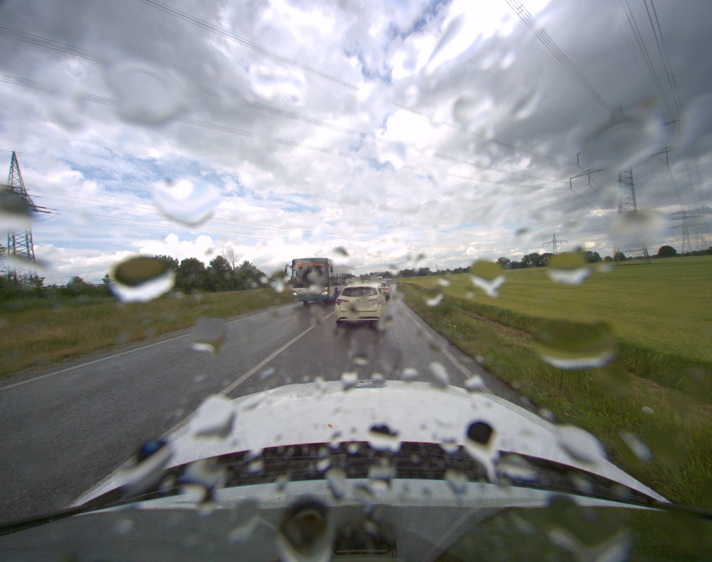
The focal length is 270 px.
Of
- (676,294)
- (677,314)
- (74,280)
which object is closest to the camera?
(677,314)

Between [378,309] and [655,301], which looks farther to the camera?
[655,301]

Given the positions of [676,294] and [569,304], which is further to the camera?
[676,294]

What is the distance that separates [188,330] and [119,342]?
192 cm

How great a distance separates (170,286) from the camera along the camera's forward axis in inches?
2812

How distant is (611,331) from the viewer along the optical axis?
8.11 m

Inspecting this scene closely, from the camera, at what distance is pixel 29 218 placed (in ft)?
145

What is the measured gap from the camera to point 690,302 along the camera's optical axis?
13.4 meters

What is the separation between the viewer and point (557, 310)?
1293cm

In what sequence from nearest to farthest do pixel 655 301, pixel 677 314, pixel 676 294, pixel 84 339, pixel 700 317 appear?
pixel 84 339 → pixel 700 317 → pixel 677 314 → pixel 655 301 → pixel 676 294

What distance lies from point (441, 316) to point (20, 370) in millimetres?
10145

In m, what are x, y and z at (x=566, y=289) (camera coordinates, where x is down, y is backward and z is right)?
(0.95, -24.74, 19.04)

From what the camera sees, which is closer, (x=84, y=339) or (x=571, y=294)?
(x=84, y=339)

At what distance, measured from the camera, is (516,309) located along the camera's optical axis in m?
13.7

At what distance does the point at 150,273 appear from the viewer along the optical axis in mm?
71062

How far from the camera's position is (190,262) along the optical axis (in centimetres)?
7986

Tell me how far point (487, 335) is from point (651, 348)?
3.52 meters

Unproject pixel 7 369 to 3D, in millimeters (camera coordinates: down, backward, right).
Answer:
(1663, -4984, -6605)

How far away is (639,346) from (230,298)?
86.5 ft

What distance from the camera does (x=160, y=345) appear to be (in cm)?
680

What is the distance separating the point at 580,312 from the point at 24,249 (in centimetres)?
7060

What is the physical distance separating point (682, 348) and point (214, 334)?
11611mm

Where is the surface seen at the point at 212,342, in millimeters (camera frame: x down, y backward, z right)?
(1657, -7032, -3914)
